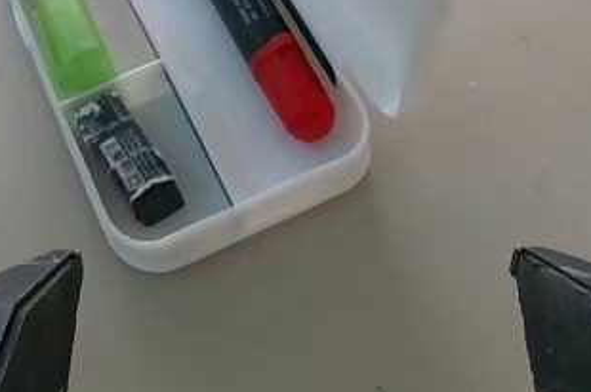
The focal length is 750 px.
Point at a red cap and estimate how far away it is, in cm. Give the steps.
Position in the image: (292, 86)
Opposite edges: (267, 44), (321, 136)
Apparent span = √((321 - 267)² + (136 - 44)²) = 107 px
True span ≈ 3.5 cm
Distance = focal length × true span / apparent span = 750 × 3.5 / 107 = 24.5 cm
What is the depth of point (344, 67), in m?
0.236
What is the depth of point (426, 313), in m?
0.215
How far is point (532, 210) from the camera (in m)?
0.226
